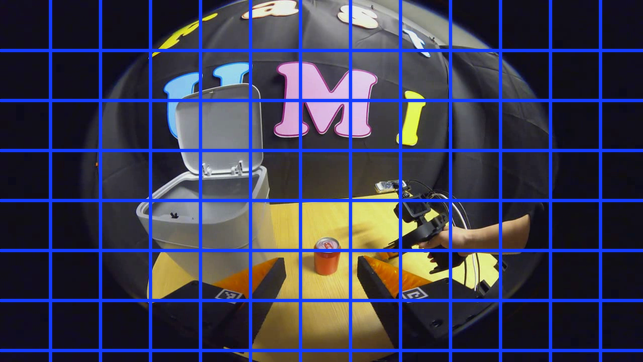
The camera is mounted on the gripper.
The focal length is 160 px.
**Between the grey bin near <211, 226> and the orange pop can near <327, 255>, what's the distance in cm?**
Around 25.7 centimetres

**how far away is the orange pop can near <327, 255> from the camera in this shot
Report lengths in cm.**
Around 32.0 centimetres

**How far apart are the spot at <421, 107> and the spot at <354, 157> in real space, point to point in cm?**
Around 44.0 centimetres

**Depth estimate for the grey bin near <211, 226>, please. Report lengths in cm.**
Around 13.8 centimetres

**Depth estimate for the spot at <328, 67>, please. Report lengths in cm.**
Around 40.0 centimetres

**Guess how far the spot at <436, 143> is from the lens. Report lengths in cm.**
Around 68.5 centimetres

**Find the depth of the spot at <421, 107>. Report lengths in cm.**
Around 55.4 centimetres

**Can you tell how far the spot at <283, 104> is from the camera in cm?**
Around 44.8 centimetres

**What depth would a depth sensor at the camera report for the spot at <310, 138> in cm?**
Around 54.0 centimetres

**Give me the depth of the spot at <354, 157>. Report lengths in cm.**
Around 62.8 centimetres

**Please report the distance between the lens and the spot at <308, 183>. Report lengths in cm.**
Around 65.2 centimetres

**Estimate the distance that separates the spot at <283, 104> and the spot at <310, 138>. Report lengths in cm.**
Around 16.5 centimetres

